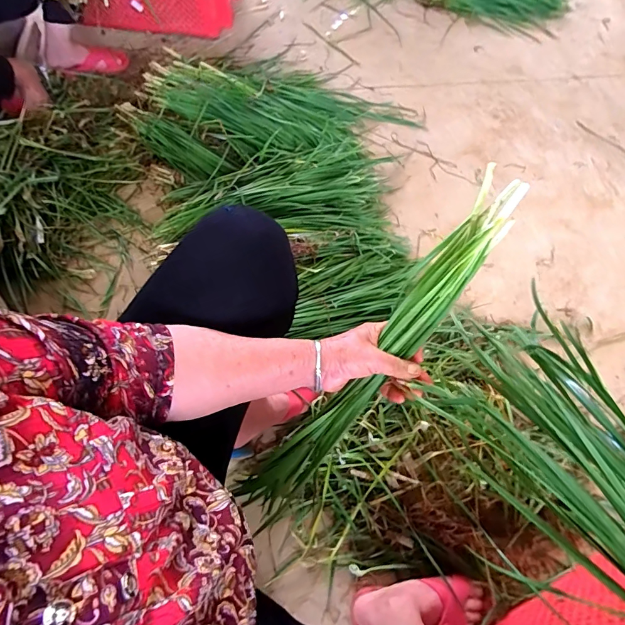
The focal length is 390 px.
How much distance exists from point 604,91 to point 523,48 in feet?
1.04

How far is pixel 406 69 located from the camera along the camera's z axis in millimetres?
1305

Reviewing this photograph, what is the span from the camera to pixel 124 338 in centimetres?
36.6

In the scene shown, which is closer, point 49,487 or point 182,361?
point 49,487

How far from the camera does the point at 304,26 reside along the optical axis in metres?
1.40

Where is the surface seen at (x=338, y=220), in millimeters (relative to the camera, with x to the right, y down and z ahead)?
(66, -233, 979)

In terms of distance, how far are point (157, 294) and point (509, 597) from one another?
79.8 centimetres

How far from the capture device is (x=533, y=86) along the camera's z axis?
52.02 inches

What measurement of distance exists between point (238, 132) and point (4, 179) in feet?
2.00

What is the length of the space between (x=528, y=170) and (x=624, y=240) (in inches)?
12.71

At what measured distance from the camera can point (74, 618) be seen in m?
0.20

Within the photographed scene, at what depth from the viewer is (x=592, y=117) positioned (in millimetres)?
1269

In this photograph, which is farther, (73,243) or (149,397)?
(73,243)

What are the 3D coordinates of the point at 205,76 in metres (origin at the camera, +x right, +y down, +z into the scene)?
(-0.290, -0.639, 1.045)

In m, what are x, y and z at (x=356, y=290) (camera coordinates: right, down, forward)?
(0.101, -0.052, 0.894)

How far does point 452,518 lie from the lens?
0.68 meters

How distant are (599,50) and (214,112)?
144.1 centimetres

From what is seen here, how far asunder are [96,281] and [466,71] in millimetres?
1360

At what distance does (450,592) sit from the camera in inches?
26.27

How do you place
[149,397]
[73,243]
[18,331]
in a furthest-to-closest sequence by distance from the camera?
[73,243], [149,397], [18,331]

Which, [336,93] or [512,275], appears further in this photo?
[336,93]

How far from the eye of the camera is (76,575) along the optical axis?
0.715 feet

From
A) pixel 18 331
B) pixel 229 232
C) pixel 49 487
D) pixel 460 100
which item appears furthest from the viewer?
pixel 460 100
